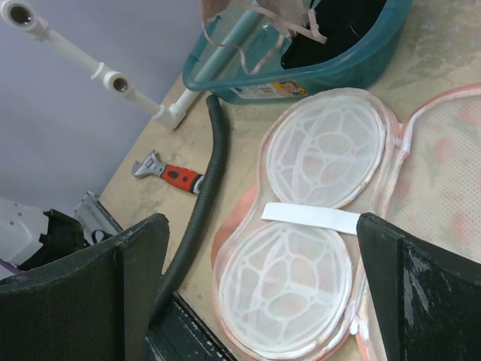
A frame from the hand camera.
To shrink the gap between the white strap seen at 329,218 and the red-handled wrench seen at 183,178, which way in the picture should the white strap seen at 329,218 be slid, right or left? Answer: Left.
If the black hose seen at 172,278 were exchanged with the white strap seen at 329,218, would the black hose seen at 172,278 have to travel leftward in the camera's view? Answer: No.
If the gripper moves left in the camera's view, relative to the red-handled wrench seen at 183,178 is it heading toward it or away from it? Answer: Toward it.
